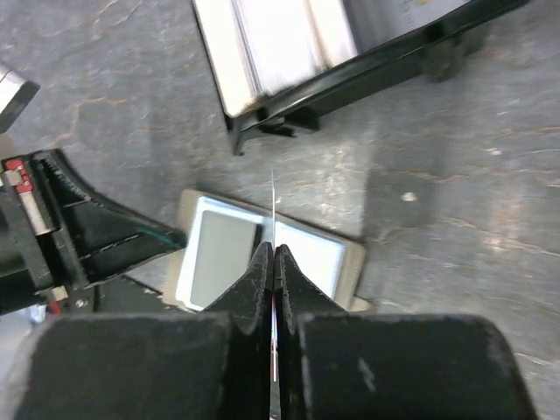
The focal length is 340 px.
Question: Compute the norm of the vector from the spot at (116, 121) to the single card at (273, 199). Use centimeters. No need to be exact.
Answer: They're about 20 centimeters apart.

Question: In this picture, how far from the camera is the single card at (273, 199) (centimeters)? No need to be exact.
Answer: It's roughly 28 centimeters from the lens.

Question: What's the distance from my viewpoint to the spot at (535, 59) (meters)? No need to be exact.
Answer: Close to 0.19 meters.

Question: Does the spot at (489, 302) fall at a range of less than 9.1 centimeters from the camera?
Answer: No

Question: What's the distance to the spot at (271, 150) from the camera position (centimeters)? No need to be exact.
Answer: Somewhere near 27 centimeters.

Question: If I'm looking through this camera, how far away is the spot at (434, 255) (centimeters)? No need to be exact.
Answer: 23 centimeters or so.

